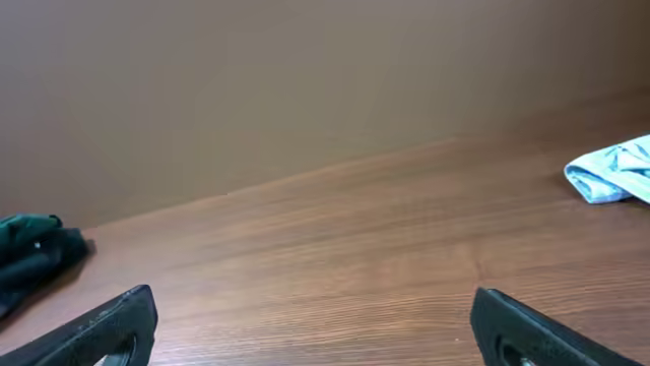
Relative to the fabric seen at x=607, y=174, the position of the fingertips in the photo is lower.
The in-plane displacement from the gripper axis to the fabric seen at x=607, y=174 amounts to 288 mm right and 59 mm down.
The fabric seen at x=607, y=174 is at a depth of 331 mm.
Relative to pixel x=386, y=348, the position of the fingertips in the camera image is higher.
